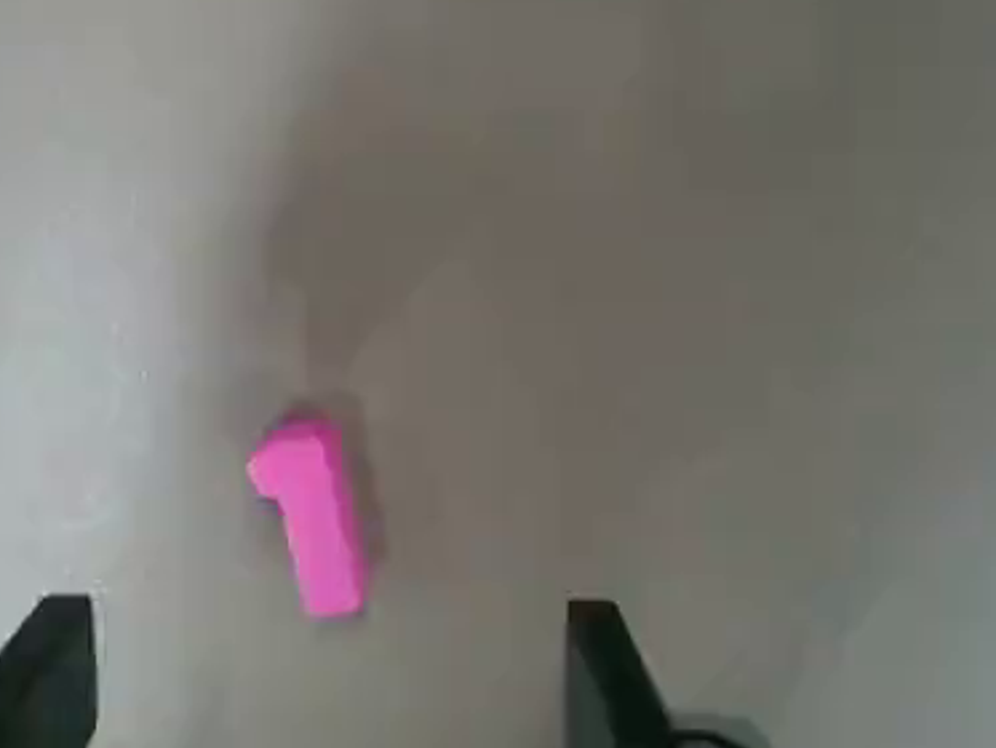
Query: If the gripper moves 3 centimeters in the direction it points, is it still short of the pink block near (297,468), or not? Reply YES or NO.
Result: YES
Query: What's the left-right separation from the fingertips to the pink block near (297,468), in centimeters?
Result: 1.0 centimeters to the left
